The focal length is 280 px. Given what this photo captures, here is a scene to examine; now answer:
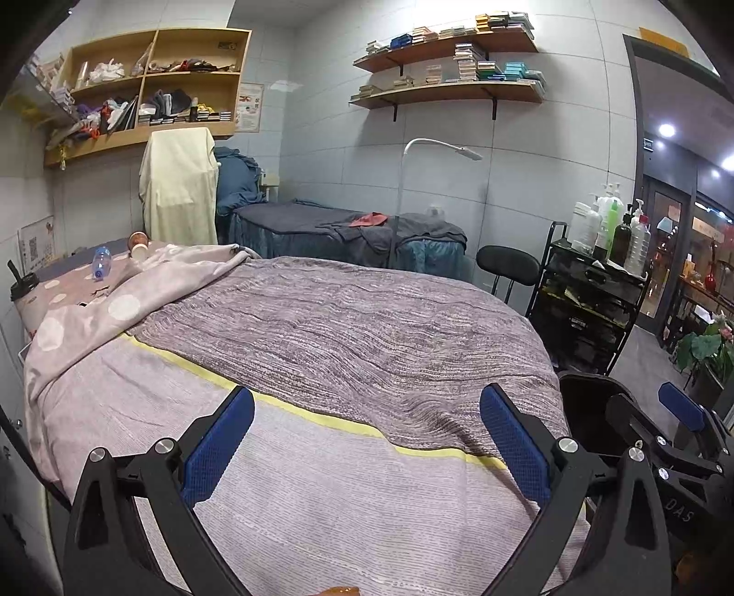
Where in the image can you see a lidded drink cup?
(22,286)

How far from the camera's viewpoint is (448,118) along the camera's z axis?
1260 mm

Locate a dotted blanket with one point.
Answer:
(115, 298)

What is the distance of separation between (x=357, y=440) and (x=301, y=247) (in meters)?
1.110

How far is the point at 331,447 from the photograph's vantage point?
7.97 inches

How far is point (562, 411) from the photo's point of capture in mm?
255

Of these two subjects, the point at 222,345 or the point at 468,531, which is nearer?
the point at 468,531

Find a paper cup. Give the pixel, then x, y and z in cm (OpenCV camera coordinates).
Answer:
[139,251], at (-76.2, -18.7, 69.3)

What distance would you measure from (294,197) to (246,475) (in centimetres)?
278.5

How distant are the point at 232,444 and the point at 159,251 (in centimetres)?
93.1

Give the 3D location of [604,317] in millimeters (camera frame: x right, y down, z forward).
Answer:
(681, 27, 601)

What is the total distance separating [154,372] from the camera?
10.46 inches

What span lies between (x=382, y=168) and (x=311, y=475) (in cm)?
185.9

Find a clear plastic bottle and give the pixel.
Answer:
(100, 262)

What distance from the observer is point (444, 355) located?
37.5cm

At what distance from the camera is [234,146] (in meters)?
2.270

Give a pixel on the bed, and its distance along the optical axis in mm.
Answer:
[321, 330], 400 mm

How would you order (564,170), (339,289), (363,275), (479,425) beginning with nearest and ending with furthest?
(479,425) → (339,289) → (363,275) → (564,170)

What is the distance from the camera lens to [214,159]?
4.346 feet

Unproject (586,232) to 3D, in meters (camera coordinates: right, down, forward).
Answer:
(0.702, -0.244, 0.683)

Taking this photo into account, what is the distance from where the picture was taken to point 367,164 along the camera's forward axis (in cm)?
179.8

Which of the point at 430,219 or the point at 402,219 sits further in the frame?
the point at 430,219
